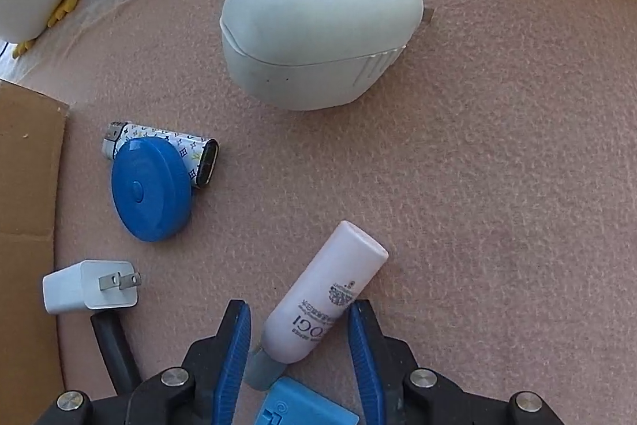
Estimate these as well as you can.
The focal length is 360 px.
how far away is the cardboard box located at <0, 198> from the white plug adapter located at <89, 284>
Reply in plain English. Somewhere around 9.5 centimetres.
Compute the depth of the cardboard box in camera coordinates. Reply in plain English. Its depth is about 16.0 centimetres.
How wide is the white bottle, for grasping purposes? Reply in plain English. 1.9 centimetres or so.
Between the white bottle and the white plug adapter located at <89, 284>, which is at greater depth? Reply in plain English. Farther: the white plug adapter
